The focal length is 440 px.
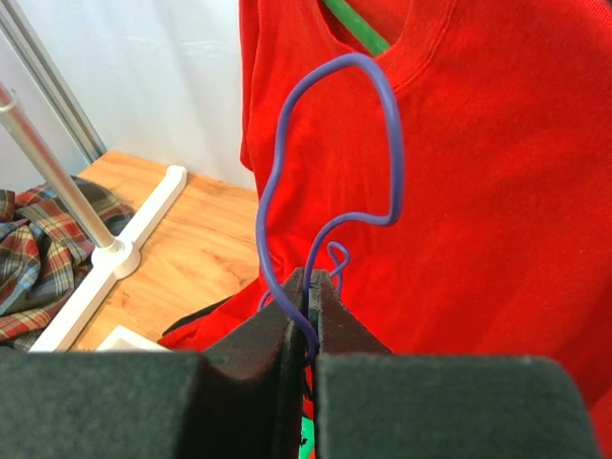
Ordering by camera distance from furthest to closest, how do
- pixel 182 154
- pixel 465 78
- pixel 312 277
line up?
pixel 182 154 → pixel 465 78 → pixel 312 277

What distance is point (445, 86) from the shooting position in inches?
7.03

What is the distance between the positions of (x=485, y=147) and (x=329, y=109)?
7.45 inches

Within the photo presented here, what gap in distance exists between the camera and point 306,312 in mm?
107

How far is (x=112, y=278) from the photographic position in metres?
0.60

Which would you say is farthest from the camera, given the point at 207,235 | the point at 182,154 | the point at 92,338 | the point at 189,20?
the point at 182,154

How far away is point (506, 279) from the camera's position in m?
0.18

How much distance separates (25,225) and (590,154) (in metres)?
0.66

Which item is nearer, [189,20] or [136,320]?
[189,20]

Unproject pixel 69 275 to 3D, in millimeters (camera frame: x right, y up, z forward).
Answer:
(-303, -59, 575)

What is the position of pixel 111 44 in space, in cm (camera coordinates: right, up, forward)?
(-26.8, 25.7, 61.2)

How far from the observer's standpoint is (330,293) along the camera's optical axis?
0.386 feet

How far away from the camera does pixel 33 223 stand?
0.60 meters

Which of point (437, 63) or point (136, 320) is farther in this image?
point (136, 320)

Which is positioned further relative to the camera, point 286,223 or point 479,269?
point 286,223

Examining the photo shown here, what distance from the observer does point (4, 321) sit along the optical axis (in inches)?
20.58

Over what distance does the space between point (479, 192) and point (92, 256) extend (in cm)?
55.8

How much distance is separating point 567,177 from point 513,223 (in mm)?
37

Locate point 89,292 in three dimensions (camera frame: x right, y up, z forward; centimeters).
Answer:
(-27.6, -8.0, 57.3)

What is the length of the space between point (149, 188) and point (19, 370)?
2.447ft

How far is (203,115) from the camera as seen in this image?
0.62 m

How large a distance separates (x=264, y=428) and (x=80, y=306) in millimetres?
580

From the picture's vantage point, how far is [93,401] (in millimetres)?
32
